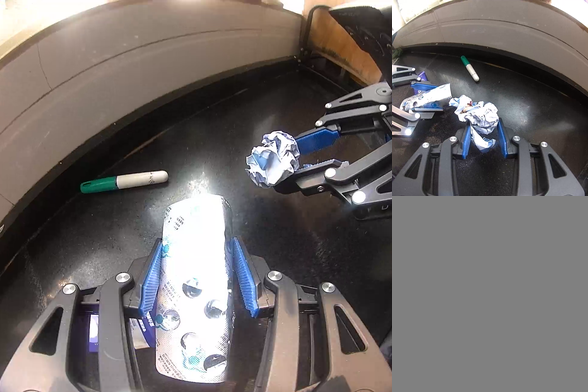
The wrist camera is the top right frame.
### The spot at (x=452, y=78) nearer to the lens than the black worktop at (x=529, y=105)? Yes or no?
No

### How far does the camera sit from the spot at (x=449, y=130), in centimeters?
15.7 centimeters

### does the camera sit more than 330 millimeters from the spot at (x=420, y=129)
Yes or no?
No

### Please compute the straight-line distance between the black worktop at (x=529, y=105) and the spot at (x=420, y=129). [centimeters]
24.4 centimeters

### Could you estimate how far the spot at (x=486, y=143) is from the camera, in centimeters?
10.1 centimeters

